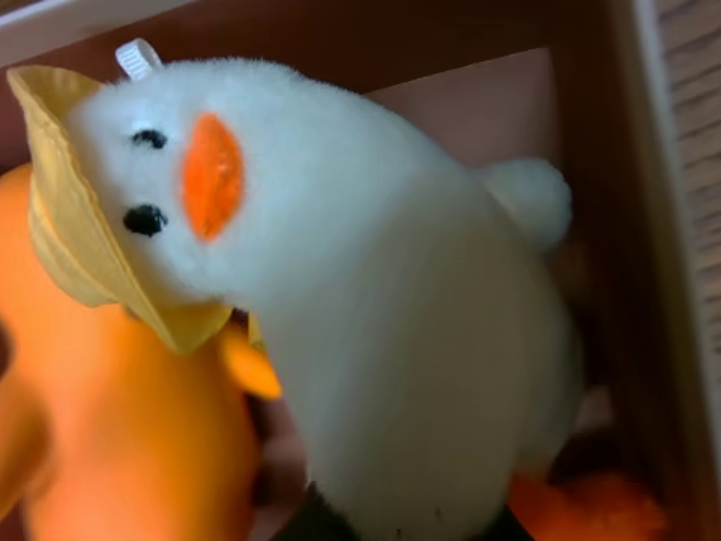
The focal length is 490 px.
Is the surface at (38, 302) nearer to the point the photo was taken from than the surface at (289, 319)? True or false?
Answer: False.
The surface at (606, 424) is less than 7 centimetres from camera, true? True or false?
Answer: False.
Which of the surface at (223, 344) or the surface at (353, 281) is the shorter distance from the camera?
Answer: The surface at (353, 281).
